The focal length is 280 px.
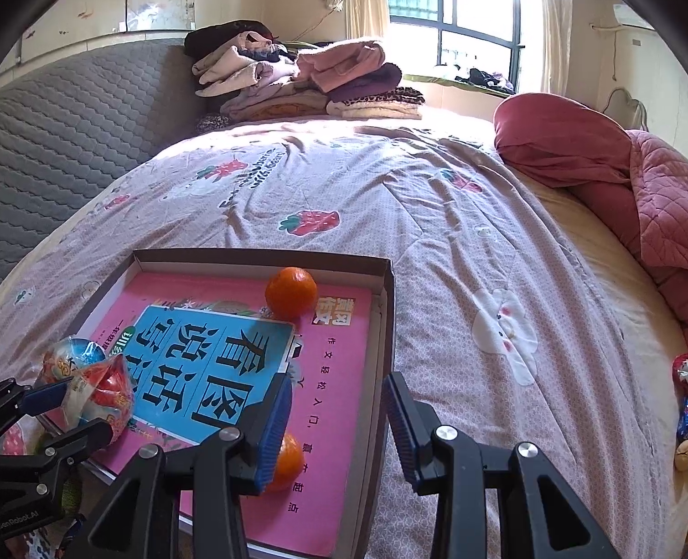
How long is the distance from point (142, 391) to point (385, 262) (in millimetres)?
228

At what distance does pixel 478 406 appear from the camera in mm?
160

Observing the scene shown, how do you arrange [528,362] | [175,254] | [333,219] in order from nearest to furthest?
[528,362]
[175,254]
[333,219]

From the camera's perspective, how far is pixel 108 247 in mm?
327

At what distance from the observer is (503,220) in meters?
0.34

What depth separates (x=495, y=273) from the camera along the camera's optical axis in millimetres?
261

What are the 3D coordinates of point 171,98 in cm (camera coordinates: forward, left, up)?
(83.8, 72.1, 80.1)

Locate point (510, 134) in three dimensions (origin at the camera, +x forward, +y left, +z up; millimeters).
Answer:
(540, -410, 372)

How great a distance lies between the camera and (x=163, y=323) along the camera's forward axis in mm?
219

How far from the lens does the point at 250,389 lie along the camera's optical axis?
0.17m

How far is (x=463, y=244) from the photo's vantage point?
0.973ft

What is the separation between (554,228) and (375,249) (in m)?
0.28

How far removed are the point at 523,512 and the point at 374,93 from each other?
3.797ft

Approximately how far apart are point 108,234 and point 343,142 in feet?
1.69

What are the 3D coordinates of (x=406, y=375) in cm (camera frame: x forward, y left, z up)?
(18.4, -4.4, -6.6)

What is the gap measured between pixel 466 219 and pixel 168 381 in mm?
373

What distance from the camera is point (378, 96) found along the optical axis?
914mm

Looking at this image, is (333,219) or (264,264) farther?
(333,219)

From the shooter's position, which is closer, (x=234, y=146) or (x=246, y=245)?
(x=246, y=245)

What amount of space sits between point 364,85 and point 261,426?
1124 millimetres

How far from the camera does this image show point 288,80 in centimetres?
98.5

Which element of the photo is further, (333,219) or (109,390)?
(333,219)

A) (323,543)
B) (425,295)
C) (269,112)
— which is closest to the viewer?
(323,543)
